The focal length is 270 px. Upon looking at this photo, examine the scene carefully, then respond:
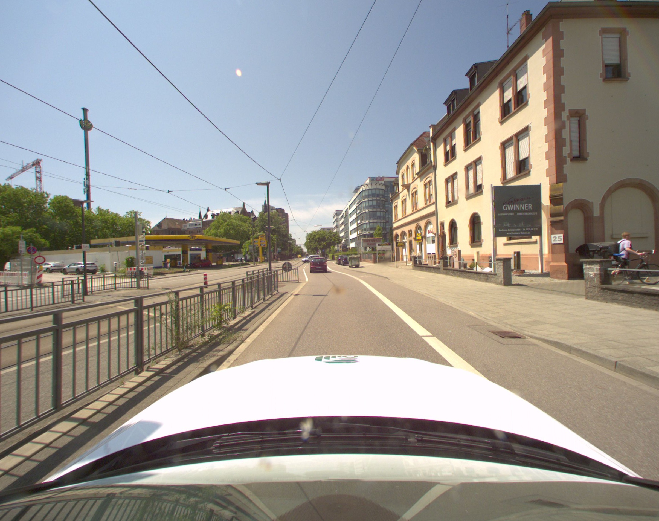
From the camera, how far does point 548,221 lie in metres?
11.7

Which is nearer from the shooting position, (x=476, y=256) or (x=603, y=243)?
(x=603, y=243)

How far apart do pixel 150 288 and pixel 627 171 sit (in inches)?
967

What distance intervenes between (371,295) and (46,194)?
287 feet

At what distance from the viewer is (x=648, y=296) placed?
5.53m

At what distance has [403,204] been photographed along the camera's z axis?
34.0m

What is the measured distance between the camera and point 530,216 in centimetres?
1141

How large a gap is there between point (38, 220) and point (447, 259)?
83593 millimetres

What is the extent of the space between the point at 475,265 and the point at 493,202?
392 centimetres

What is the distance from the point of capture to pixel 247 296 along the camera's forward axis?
7604mm

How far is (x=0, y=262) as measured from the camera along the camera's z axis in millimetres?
46411

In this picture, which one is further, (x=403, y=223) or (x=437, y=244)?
(x=403, y=223)

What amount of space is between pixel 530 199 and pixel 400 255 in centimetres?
2451

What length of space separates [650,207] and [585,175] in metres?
3.32

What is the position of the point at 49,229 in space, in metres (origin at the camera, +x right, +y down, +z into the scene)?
(-63.06, -6.88, 60.62)

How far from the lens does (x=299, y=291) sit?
11169mm

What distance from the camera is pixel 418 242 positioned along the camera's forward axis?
2920 centimetres

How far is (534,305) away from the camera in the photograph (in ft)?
21.8

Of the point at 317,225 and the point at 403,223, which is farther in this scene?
the point at 317,225

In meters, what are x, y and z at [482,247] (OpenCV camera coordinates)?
(9.79, -0.81, 16.78)

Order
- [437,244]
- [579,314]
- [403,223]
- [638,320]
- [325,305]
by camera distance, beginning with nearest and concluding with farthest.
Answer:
[638,320]
[579,314]
[325,305]
[437,244]
[403,223]

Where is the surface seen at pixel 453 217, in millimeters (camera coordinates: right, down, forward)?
(9664, -3281, 20393)

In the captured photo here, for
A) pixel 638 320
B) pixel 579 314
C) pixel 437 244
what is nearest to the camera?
pixel 638 320
